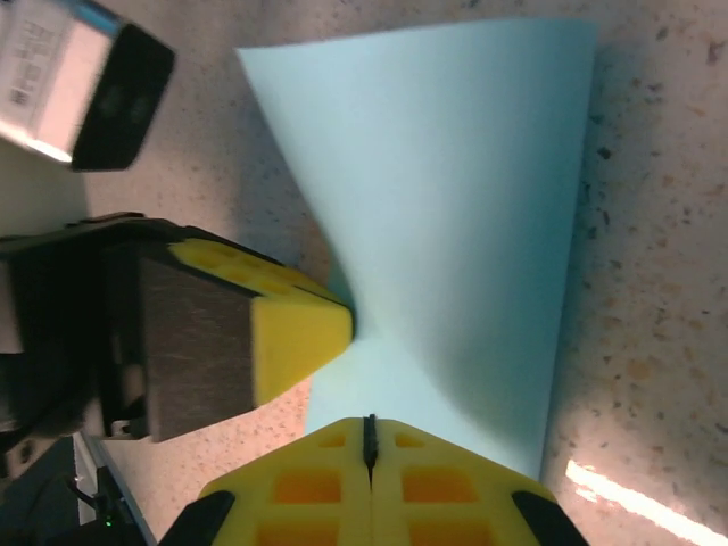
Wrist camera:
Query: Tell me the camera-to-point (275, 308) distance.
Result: Around 13.0 cm.
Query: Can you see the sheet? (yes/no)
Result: Yes.
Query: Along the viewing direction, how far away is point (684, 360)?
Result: Around 8.5 cm.
